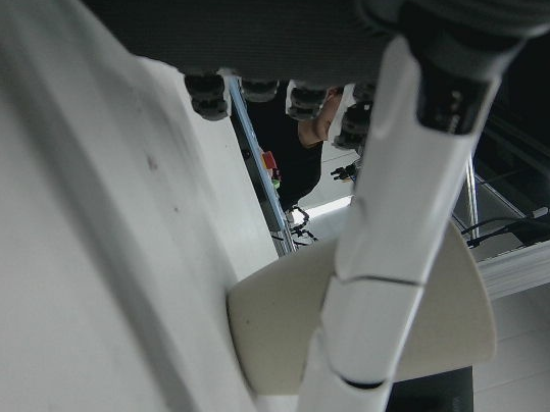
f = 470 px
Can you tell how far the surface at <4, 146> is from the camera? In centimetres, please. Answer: 8.0 cm
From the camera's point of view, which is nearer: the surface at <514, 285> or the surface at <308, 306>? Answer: the surface at <308, 306>
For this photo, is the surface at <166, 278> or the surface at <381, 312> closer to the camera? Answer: the surface at <381, 312>
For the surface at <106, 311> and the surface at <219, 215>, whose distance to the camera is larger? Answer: the surface at <219, 215>
